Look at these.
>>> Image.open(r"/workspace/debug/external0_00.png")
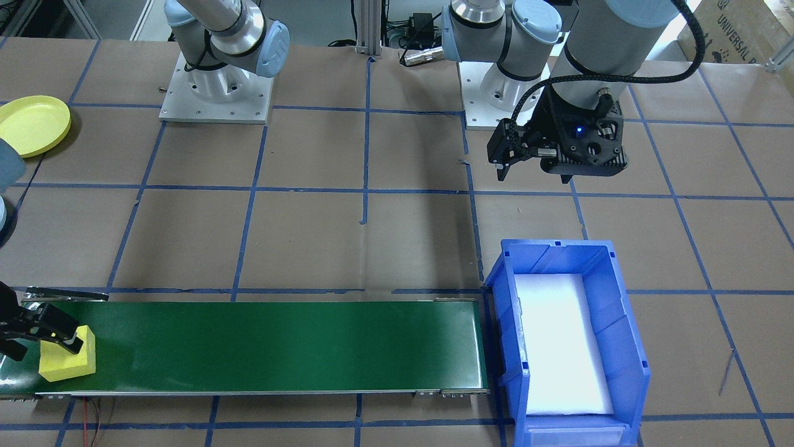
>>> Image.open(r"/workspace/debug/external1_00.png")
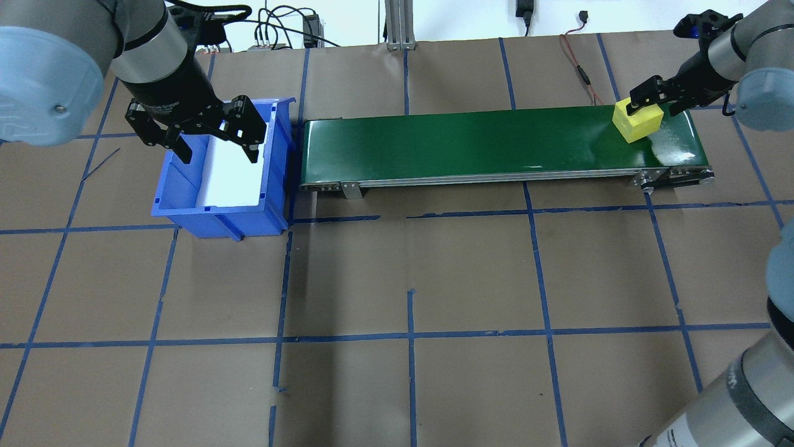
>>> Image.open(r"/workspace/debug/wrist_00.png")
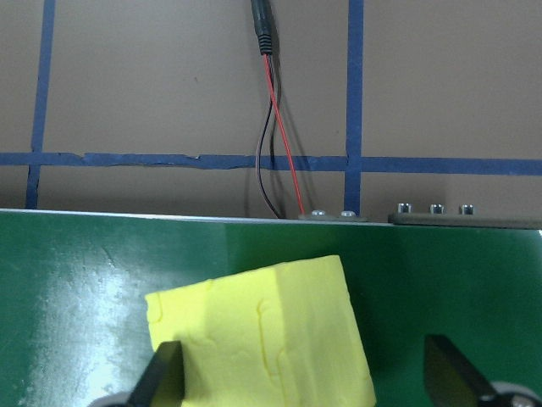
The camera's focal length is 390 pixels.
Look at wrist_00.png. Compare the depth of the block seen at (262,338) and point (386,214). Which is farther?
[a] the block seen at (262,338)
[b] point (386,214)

b

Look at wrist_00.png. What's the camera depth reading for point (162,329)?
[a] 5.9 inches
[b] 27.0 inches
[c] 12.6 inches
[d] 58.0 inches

a

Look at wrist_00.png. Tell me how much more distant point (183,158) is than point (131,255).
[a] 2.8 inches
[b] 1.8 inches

a

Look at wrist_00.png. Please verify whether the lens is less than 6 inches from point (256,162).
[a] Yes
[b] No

b

